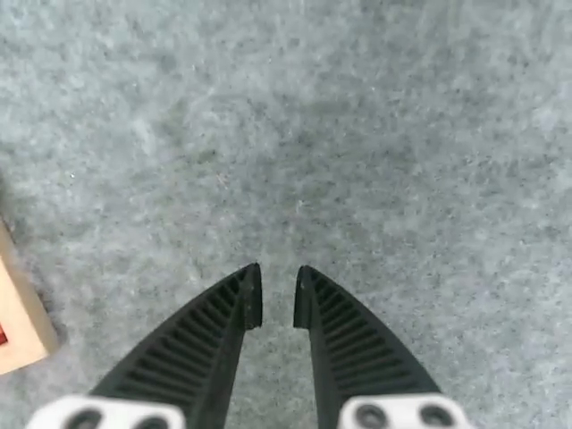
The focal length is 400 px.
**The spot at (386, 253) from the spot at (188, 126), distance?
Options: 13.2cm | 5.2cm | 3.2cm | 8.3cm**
8.3cm

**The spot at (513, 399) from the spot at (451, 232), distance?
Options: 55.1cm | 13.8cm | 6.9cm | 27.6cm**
6.9cm

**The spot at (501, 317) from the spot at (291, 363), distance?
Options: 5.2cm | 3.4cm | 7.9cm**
7.9cm

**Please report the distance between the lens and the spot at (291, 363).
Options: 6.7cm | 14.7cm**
14.7cm

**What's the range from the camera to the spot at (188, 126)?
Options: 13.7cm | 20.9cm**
13.7cm

